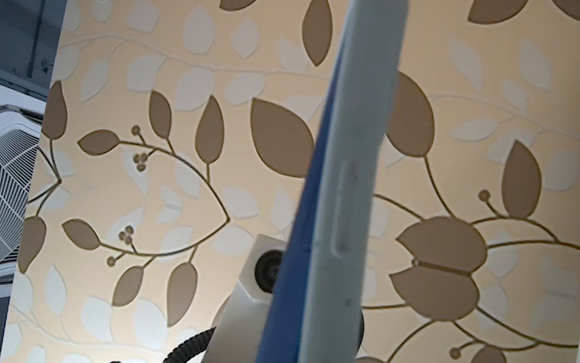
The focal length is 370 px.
Between pixel x=147, y=6 and pixel x=480, y=97, which is at greater depth?
Pixel x=147, y=6.
How much distance lies between pixel x=184, y=106 and pixel x=480, y=97, point to point?
502 mm.
Where along the depth axis is pixel x=184, y=106, counting from the camera?
700 mm.
